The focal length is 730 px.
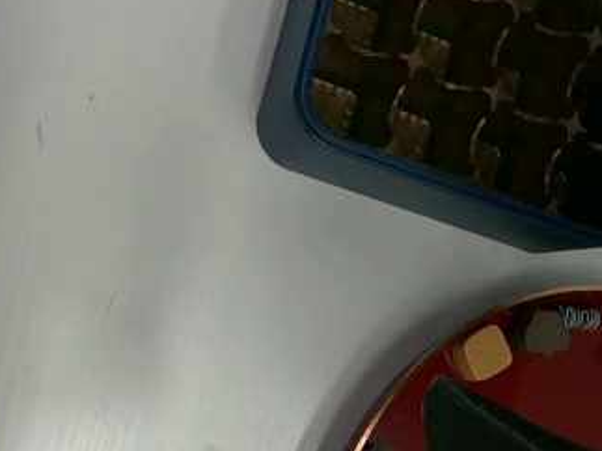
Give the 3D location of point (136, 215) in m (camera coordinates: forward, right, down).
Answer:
(0.334, -0.076, -0.005)

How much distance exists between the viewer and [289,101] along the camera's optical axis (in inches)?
12.32

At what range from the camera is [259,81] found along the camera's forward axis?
362mm

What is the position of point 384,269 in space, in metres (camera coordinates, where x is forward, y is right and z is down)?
(0.376, 0.041, 0.023)

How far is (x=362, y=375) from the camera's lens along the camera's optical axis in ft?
1.200

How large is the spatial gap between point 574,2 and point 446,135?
0.317ft

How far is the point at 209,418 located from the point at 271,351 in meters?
0.044

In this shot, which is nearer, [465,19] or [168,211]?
[168,211]

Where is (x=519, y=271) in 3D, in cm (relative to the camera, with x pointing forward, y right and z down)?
(40.3, 11.5, 2.5)

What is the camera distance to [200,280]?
0.341 meters

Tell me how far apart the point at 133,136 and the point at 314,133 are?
8.6cm

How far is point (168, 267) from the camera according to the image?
13.24 inches

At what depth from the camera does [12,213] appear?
31.4cm

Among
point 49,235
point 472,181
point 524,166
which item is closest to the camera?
point 49,235

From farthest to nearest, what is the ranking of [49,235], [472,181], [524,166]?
[524,166] > [472,181] > [49,235]

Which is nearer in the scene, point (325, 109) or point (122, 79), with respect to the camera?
point (122, 79)

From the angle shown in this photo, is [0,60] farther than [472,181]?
No

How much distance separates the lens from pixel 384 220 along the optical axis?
0.378 meters

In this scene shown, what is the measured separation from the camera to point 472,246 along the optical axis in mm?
394

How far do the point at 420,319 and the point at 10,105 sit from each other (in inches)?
8.79

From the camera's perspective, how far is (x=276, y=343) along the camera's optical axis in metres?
0.351

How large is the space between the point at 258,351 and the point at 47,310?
101mm

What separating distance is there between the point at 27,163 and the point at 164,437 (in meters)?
0.139
